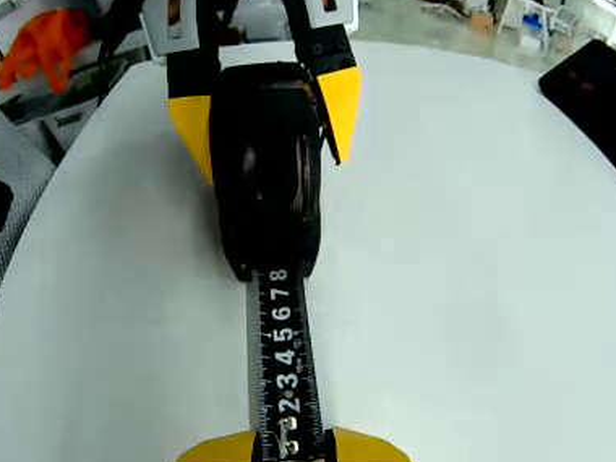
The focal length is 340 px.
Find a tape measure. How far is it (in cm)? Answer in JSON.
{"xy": [287, 417], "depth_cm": 11.5}
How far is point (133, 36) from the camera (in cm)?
77.1
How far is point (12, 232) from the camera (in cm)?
20.5
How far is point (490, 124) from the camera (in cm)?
26.1
